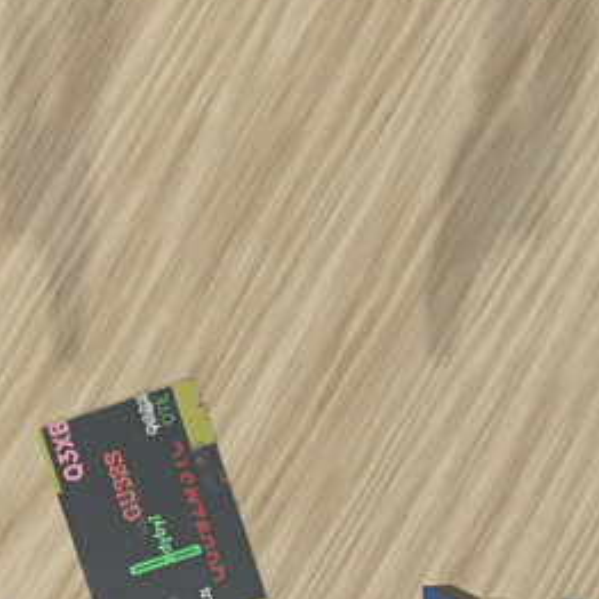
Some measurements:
How far back from the lens is the card at (x=156, y=529)? Report lengths in inches. Just the number.
8.0
Estimate how far from the lens pixel (x=513, y=593) is. Report lengths in inches. Just the number.
8.5
How far away does pixel (x=309, y=456) sit from the point where this was shot? Report lengths in inches. Just the number.
8.5
How far from pixel (x=300, y=24) is the card at (x=156, y=529)? Report lengths in inches. Just the number.
6.6
How far from the camera would you say pixel (x=300, y=24) is? Report lengths in inches. Just the number.
9.3
In this picture, how far from the camera is pixel (x=92, y=373)? Report lengths in inches. Just the number.
8.3
What's the depth to pixel (x=476, y=67)? Report lengths in inches. Just the number.
9.5
